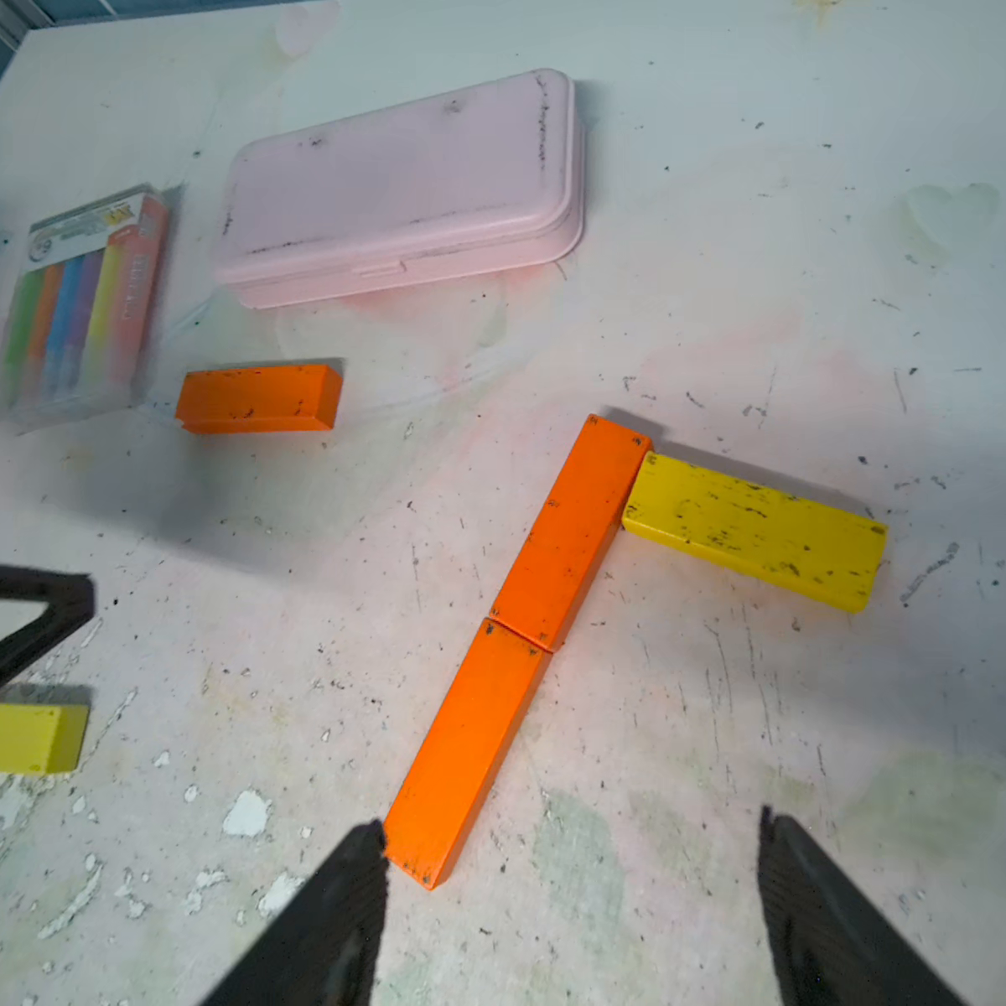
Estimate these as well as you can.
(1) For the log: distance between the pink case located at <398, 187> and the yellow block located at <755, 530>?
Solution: 22.7 centimeters
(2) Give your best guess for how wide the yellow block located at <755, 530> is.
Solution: 3.2 centimeters
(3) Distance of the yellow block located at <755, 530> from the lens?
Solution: 20.8 centimeters
